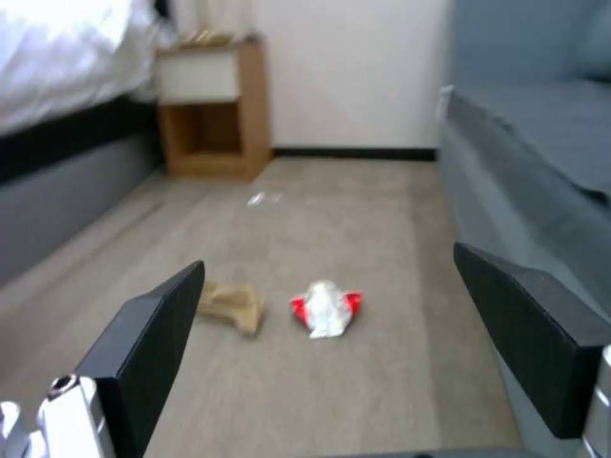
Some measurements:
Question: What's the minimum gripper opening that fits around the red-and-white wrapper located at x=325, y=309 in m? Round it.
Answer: 0.13 metres

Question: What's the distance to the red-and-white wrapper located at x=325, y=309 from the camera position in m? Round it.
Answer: 0.66 metres

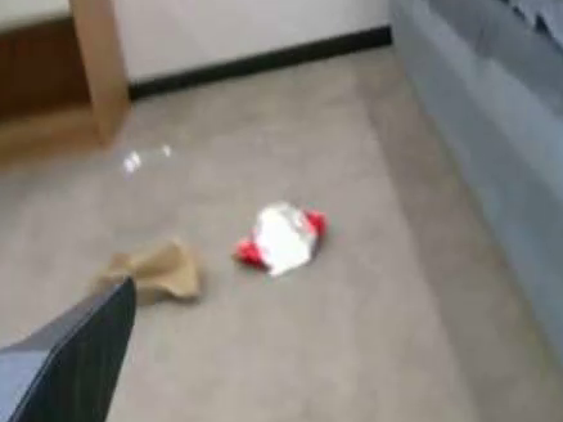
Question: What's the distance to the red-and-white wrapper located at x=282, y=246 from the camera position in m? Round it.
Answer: 1.03 metres

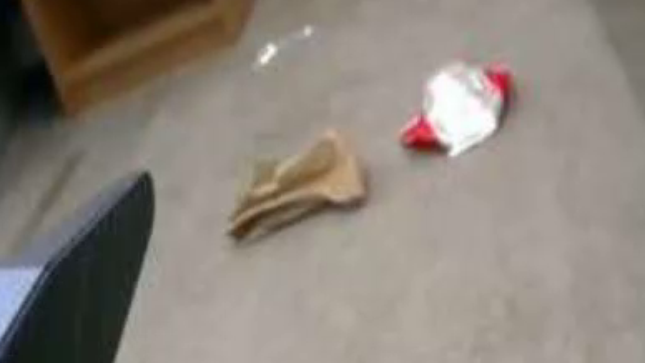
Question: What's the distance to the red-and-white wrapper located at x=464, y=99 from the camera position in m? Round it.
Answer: 1.05 metres

